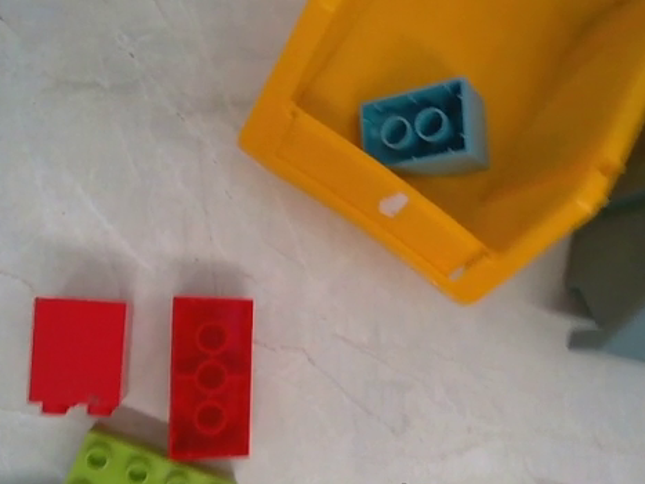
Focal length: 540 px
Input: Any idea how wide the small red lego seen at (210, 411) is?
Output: 31 mm
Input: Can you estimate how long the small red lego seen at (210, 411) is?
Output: 63 mm
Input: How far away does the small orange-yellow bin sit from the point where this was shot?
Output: 261 mm
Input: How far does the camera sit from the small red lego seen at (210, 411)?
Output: 215 mm
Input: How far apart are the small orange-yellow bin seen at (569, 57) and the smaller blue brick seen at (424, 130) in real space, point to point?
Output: 93 mm
